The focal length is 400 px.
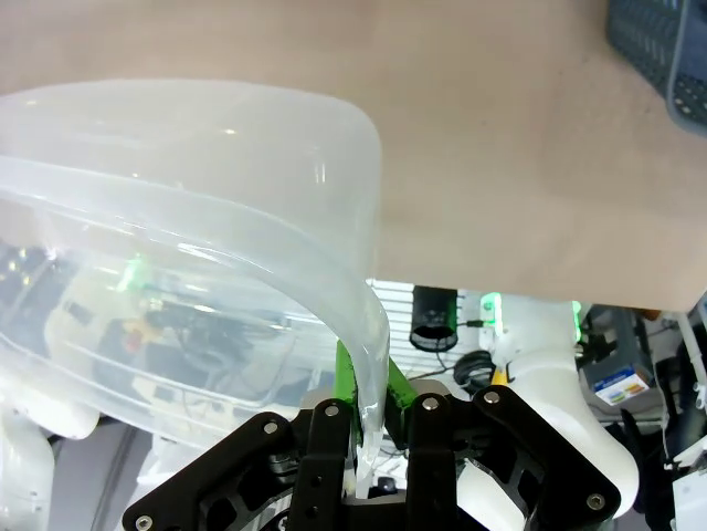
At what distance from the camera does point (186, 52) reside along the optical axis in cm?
30.9

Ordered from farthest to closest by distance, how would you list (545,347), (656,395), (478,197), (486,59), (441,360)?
(656,395) > (441,360) > (545,347) > (478,197) > (486,59)

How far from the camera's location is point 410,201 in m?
0.394

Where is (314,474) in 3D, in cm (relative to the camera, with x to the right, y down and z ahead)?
(-1.0, 4.6, 8.4)

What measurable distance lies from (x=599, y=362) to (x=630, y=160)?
4.853 feet

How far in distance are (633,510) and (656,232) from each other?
2.603 meters

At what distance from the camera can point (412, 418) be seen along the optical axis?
10.3 cm

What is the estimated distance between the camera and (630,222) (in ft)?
1.177

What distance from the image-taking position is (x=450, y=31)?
27.3 centimetres

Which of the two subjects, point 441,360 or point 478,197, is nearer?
point 478,197

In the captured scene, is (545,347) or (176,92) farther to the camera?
(545,347)

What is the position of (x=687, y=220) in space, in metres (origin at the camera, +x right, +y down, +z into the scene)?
(0.368, -0.058, 0.339)

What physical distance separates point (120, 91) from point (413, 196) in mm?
319

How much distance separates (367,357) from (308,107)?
10.72 inches

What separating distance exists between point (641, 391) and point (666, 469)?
0.378 metres

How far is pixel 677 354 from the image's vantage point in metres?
1.789

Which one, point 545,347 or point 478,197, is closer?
point 478,197

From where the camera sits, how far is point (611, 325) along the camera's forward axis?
4.979ft

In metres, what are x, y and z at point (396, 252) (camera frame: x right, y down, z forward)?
(0.041, -0.023, 0.445)

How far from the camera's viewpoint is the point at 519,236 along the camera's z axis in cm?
40.0

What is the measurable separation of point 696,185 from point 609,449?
13.50 inches

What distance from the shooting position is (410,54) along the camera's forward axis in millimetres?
293

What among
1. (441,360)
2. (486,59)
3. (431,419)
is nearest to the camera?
(431,419)
